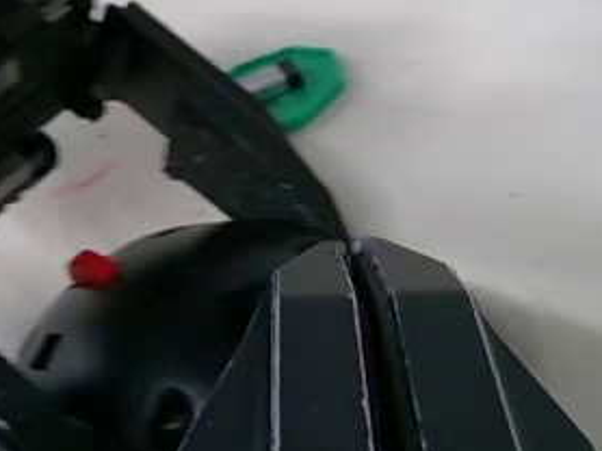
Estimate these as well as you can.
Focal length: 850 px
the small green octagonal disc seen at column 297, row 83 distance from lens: 25 centimeters
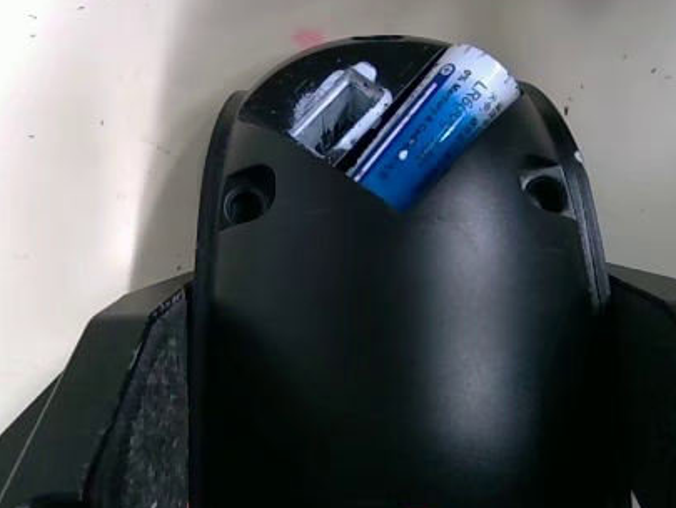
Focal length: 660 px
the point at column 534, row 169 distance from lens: 9 centimeters
